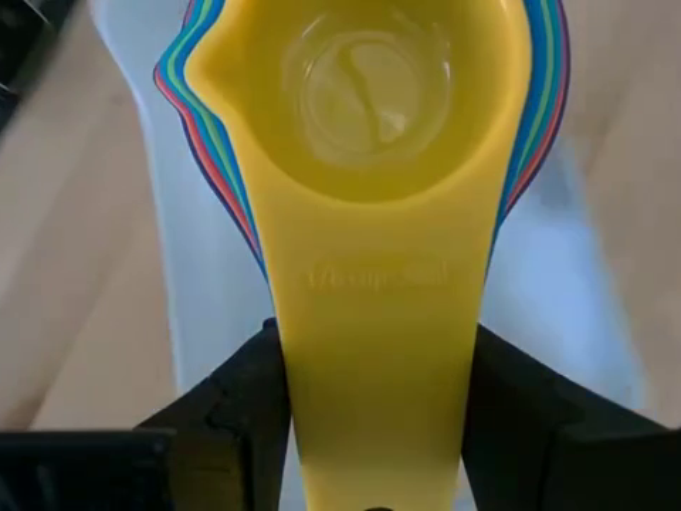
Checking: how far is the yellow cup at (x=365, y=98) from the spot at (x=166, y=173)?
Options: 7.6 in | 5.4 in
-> 7.6 in
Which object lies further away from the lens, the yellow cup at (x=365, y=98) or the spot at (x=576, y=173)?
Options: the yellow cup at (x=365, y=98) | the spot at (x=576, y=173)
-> the spot at (x=576, y=173)
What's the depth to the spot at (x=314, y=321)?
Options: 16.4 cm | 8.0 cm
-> 8.0 cm
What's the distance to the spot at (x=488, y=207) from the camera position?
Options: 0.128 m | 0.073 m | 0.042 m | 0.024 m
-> 0.073 m
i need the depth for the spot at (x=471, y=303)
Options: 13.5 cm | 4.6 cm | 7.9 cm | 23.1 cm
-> 7.9 cm
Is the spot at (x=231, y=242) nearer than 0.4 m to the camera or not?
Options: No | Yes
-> Yes
